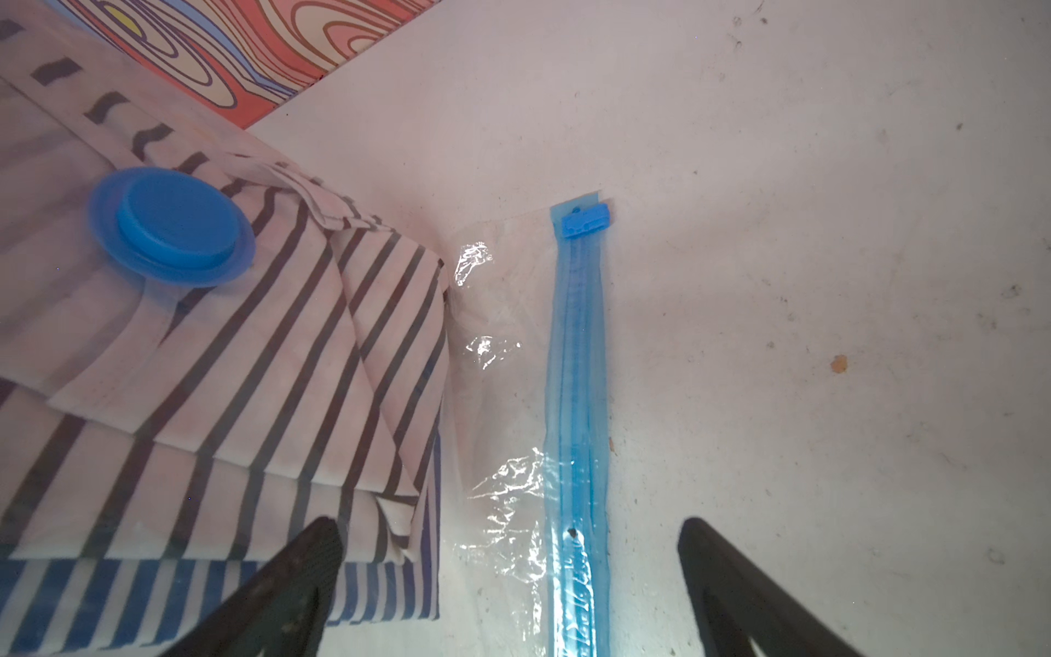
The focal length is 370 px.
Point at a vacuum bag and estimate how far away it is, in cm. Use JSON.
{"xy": [489, 353], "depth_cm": 25.3}
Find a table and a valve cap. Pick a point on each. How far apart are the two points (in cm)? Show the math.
Table: pixel (796, 283), depth ≈ 18.6 cm
Valve cap: pixel (173, 224), depth ≈ 14.6 cm
Gap in the image plane ≈ 27.9 cm
Depth gap = 18.6 - 14.6 = 4.0 cm
Distance = √(gap in the image plane² + depth gap²) = √(27.9² + 4.0²) = 28.2 cm
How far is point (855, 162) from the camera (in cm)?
18.8
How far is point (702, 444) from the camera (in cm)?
18.5
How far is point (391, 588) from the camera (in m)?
0.172
